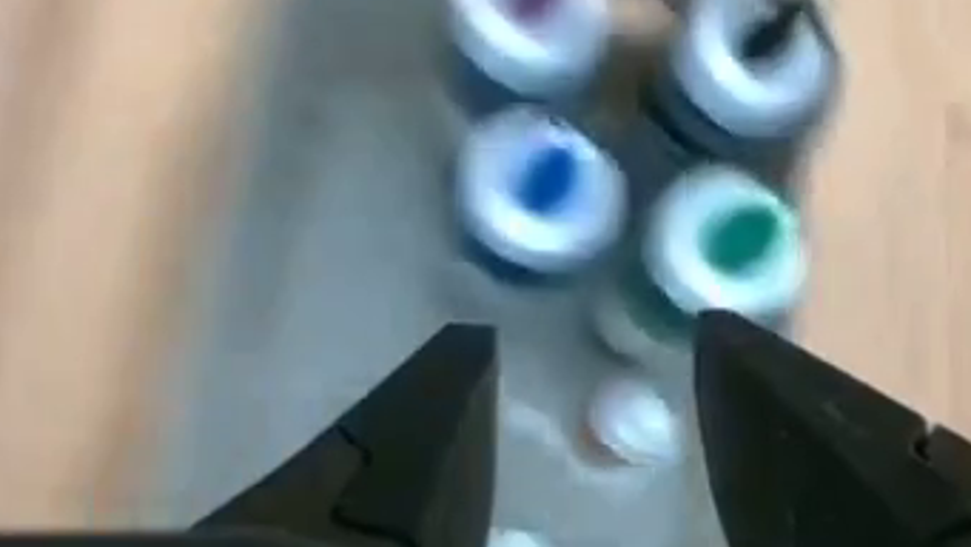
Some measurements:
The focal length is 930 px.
Is the tool tip closer to the small bottle at (525, 7) or the tray at (328, 272)? Answer in a sentence.
The small bottle is nearest.
